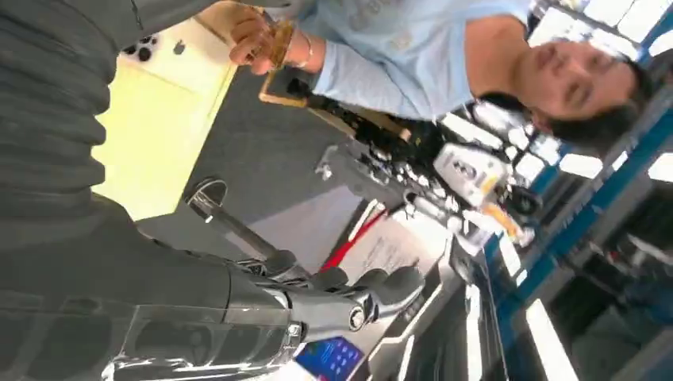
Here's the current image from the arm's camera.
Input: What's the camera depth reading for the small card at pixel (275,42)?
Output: 50.9 centimeters.
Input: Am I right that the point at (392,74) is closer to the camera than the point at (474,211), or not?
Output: Yes.
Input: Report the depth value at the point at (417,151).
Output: 206.5 centimeters.
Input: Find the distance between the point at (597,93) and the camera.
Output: 64.8 centimeters.
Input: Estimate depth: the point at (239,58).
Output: 47.6 centimeters.
